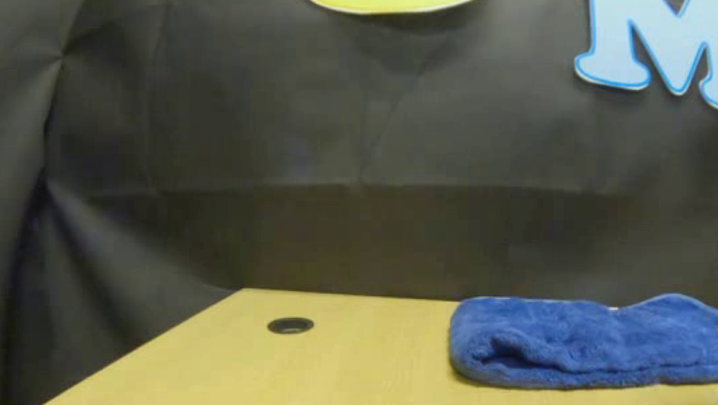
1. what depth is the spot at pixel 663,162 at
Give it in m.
0.541
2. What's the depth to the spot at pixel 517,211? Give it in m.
0.584
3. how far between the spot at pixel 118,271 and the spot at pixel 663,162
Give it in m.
0.909
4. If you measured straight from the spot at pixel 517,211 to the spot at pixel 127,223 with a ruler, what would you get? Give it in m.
0.625
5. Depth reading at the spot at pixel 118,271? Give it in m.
0.658
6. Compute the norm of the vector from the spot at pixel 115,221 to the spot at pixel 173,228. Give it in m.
0.116
